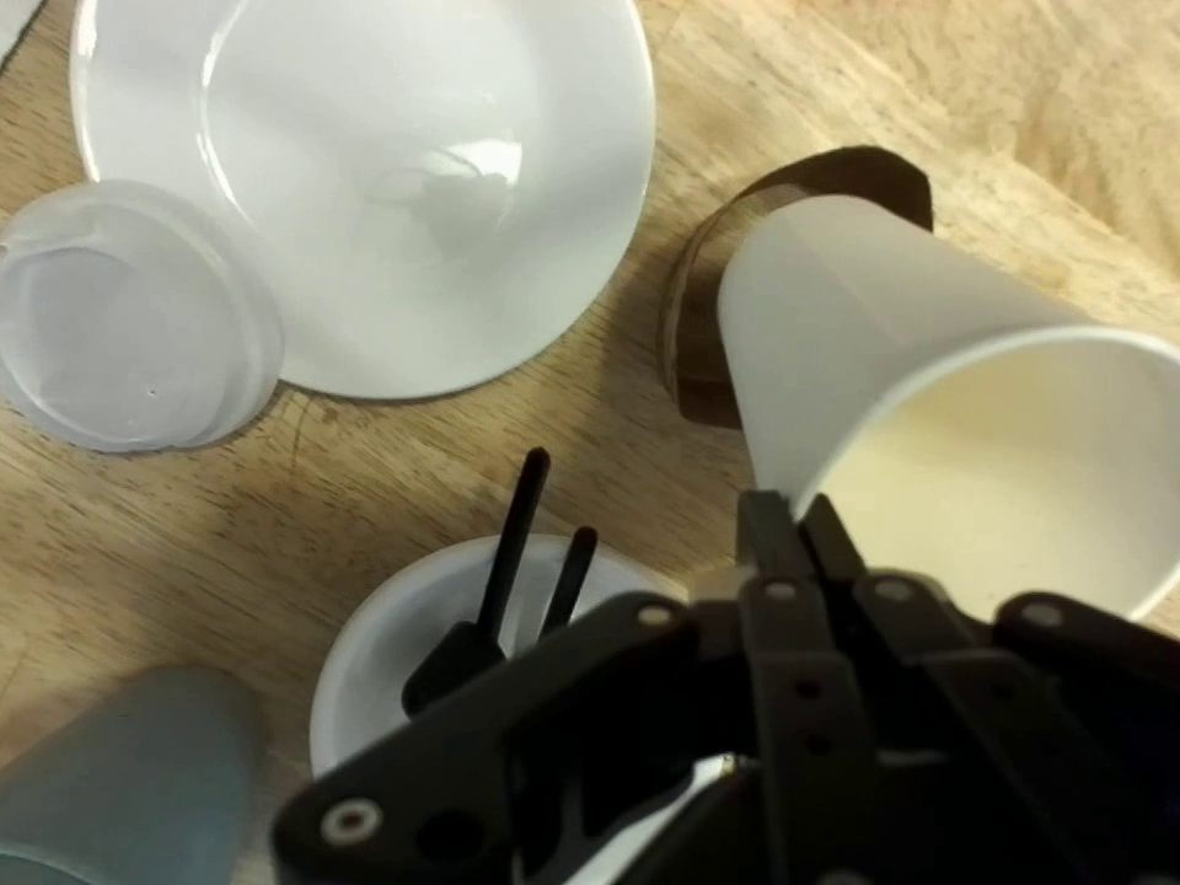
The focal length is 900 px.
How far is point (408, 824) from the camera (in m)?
0.09
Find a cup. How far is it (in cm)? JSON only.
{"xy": [1009, 434], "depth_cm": 22.3}
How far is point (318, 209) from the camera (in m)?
0.29
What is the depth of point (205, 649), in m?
0.33
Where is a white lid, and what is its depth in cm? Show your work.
Position in the image: (124, 305)
Endpoints: (116, 181), (136, 450)
Span in the image = √((136 - 116)² + (450 - 181)²) = 270 px
Actual span ≈ 8.0 cm
Distance = focal length × actual span / span in the image = 900 × 8.0 / 270 = 26.7 cm
